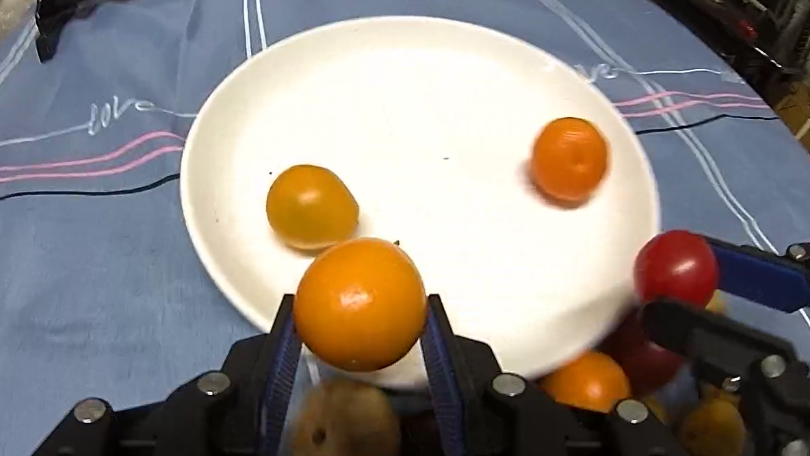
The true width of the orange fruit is 3 centimeters.
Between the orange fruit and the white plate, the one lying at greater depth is the white plate.
